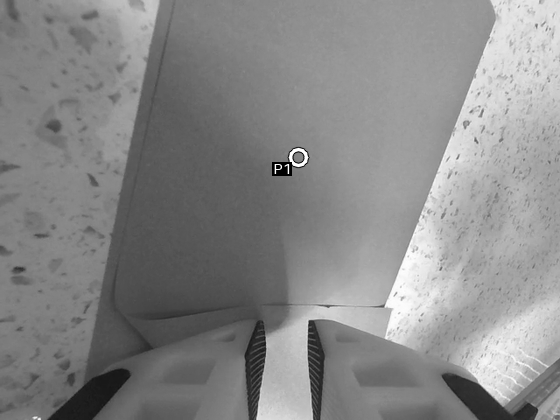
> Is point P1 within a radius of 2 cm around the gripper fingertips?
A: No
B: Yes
A
